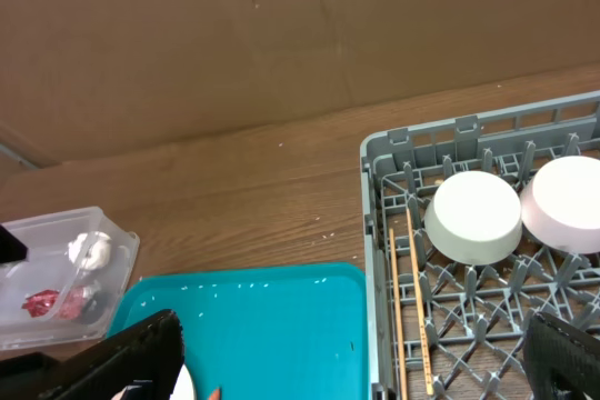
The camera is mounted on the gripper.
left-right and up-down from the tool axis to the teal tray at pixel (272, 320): 4.5 in to the left, 11.6 in down
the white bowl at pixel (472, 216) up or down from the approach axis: down
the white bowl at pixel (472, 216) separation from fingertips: 13.6 in
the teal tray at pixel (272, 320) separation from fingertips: 17.5 in
